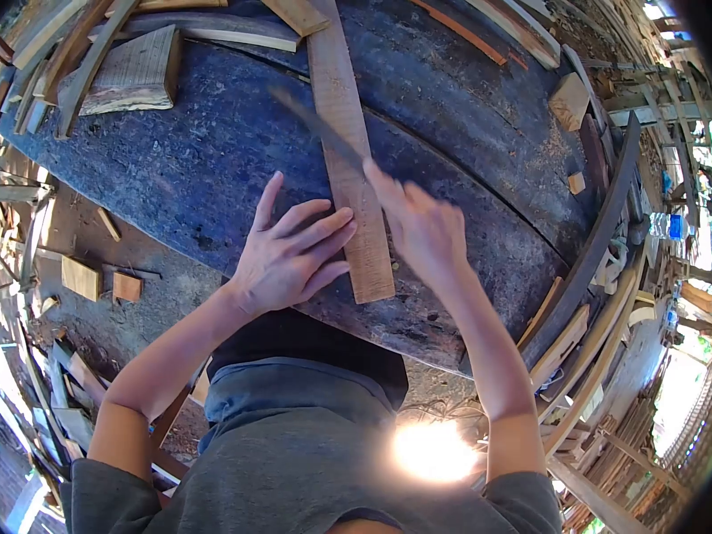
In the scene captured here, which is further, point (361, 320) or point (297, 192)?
point (361, 320)

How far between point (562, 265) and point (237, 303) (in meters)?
0.551

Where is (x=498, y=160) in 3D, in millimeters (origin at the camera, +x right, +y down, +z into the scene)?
(219, -161, 352)

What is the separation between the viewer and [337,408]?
319mm

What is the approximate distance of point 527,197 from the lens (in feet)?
1.222

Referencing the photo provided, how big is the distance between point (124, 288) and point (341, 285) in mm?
1061

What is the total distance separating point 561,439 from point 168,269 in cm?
138.5

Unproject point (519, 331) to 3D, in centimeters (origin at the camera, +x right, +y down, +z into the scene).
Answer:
(28.8, 11.1, 40.9)

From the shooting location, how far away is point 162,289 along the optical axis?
89.4 centimetres

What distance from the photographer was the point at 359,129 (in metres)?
0.289

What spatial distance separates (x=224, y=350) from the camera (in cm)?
38.7

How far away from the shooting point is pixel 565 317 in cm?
39.4

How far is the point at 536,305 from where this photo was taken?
41.3 centimetres

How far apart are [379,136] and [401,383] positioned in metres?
0.387

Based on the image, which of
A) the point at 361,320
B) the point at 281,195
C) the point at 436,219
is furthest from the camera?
the point at 361,320

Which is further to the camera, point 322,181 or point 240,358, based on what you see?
point 240,358

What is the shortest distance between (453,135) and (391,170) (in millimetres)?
111

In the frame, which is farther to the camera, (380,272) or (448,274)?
(380,272)

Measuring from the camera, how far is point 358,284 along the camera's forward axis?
324 millimetres

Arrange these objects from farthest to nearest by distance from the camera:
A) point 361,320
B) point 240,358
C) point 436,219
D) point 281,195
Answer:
point 240,358 > point 361,320 > point 281,195 > point 436,219

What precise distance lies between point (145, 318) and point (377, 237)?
110.5 centimetres

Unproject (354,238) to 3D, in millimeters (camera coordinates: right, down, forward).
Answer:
(-1, -33, 314)

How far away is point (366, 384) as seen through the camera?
374mm
